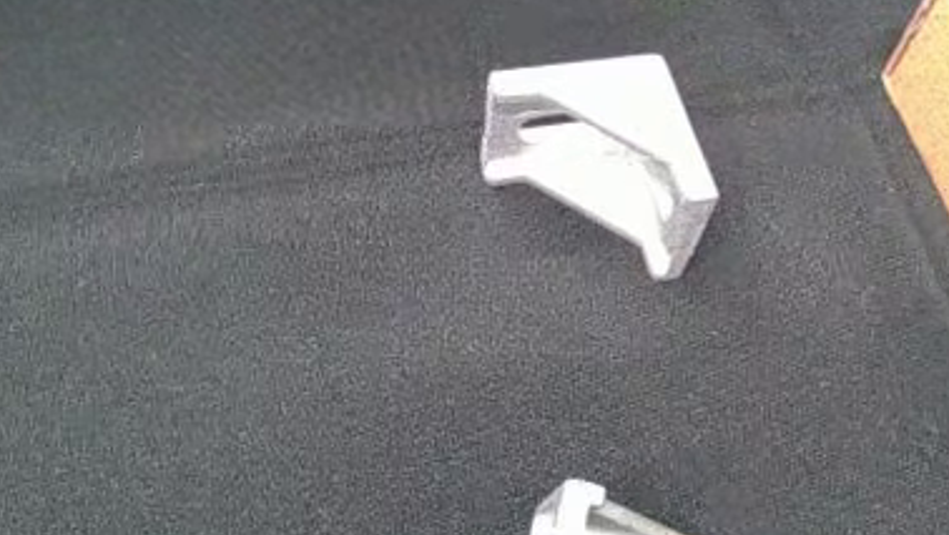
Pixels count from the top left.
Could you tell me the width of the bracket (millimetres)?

54 mm

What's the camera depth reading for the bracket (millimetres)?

231 mm

